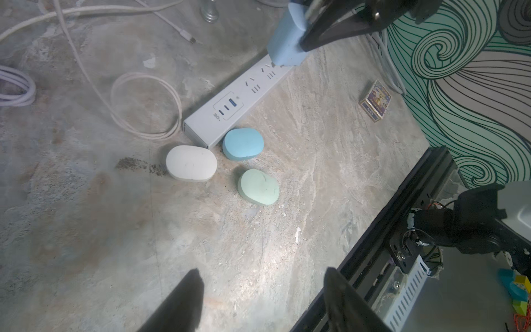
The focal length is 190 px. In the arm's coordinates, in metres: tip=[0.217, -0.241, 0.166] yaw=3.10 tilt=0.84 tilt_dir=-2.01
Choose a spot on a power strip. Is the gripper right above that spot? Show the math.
Power strip: pixel (218, 115)
Spot straight below the gripper: (211, 247)
Gap right in the picture ≈ -0.007 m, after correcting for the viewing angle (in raw pixels, the point is right of the landing spot)
Gap up in the picture ≈ 0.156 m
Picture right, in the arm's axes = (cos(yaw), sin(yaw)) = (cos(3.10), sin(3.10)) = (-0.999, 0.042)
Picture up, in the arm's axes = (-sin(yaw), cos(yaw)) = (-0.042, -0.999)
Move = gap right · picture right + gap up · picture up = -0.007 · (-0.999, 0.042) + 0.156 · (-0.042, -0.999) = (0.000, -0.156) m
Goal = tip + move = (0.217, -0.241) + (0.000, -0.156) = (0.217, -0.397) m
Distance to move = √(0.000² + (-0.156)²) = 0.156 m
Lined up (within 0.02 m)? 0.156 ≥ 0.02, so no
